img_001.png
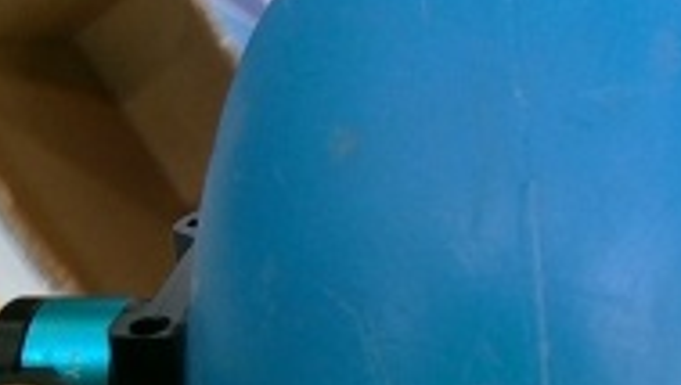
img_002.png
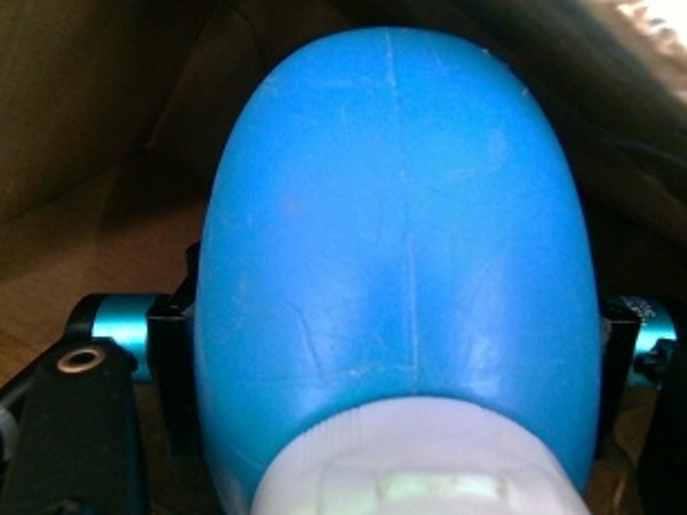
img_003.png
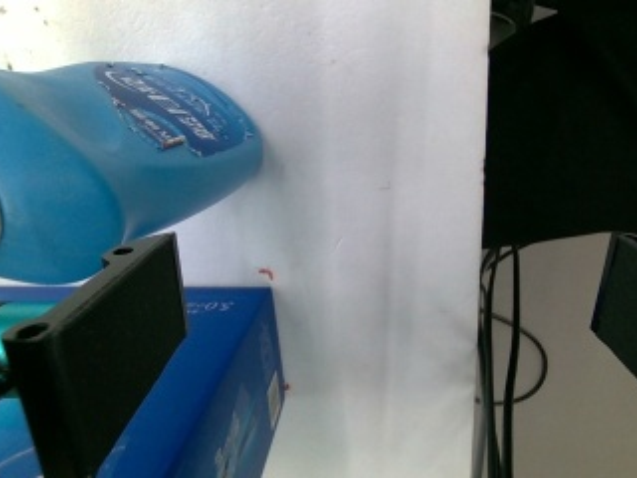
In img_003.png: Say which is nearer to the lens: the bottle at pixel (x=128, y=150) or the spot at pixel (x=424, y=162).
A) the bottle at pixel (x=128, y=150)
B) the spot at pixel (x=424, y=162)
A
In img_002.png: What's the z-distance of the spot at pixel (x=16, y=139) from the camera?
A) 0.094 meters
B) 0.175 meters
A
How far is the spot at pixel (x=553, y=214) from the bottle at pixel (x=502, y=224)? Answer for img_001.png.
0.005 meters.
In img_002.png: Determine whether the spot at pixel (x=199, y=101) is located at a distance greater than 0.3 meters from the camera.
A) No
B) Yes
A
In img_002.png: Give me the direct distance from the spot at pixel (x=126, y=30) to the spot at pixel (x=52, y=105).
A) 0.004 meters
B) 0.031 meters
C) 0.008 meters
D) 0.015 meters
B
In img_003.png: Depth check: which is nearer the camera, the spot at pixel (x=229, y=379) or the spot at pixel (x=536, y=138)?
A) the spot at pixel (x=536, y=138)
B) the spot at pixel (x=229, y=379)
B
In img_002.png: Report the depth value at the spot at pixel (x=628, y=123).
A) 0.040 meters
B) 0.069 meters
B
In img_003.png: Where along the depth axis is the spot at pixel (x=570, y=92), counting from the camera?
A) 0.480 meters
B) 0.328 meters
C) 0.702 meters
B
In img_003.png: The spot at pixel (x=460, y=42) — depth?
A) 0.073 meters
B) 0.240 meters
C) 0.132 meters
B
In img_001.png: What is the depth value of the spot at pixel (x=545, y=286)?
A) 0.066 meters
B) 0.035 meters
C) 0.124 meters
A
